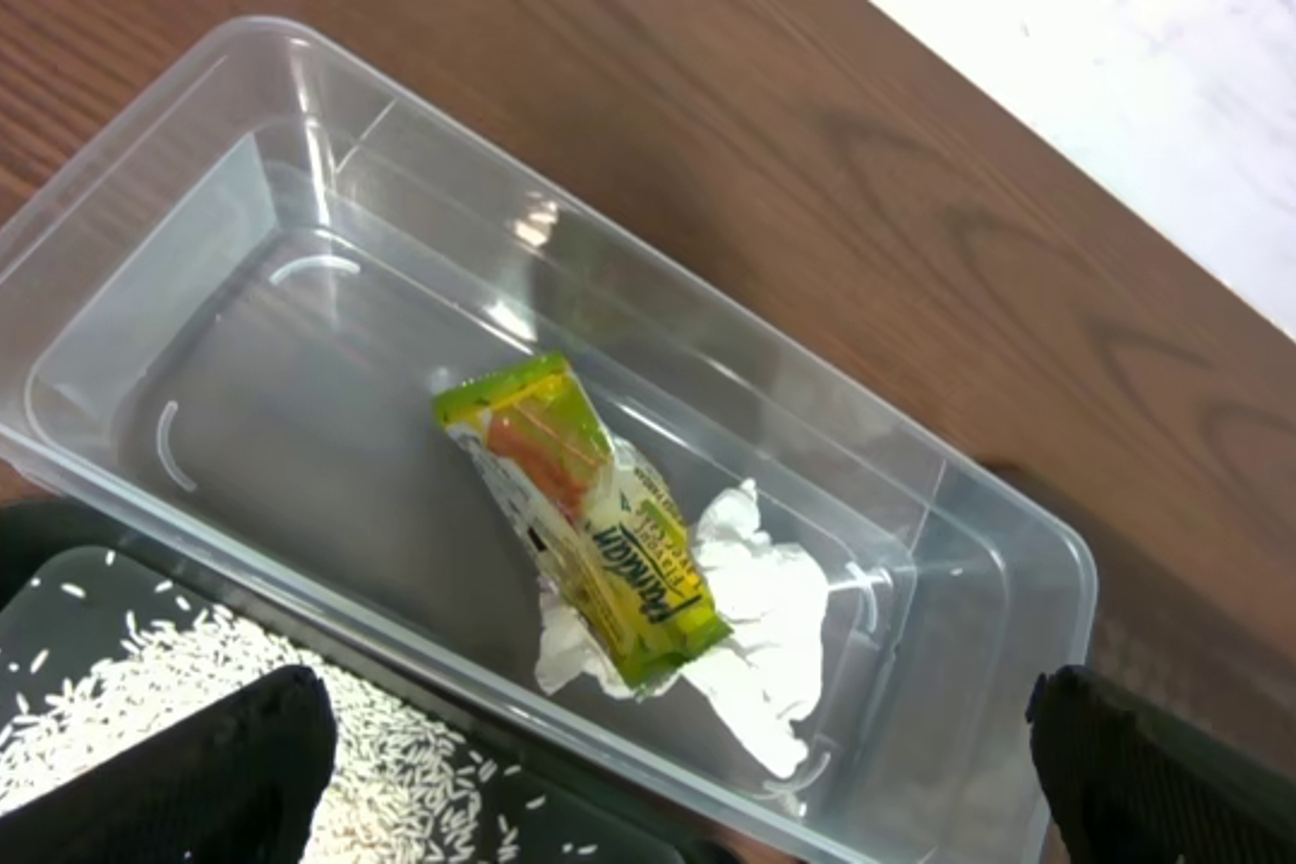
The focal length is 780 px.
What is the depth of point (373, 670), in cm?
27.3
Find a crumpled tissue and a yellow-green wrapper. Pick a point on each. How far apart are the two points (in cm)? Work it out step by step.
Crumpled tissue: at (759, 637), depth ≈ 29.6 cm
Yellow-green wrapper: at (586, 522), depth ≈ 28.4 cm
Difference in the image plane ≈ 7.8 cm
Depth difference = 29.6 − 28.4 = 1.2 cm
Total distance = √(difference in the image plane² + depth difference²) = √(7.8² + 1.2²) = 7.9 cm
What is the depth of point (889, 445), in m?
0.275
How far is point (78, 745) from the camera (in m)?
0.236
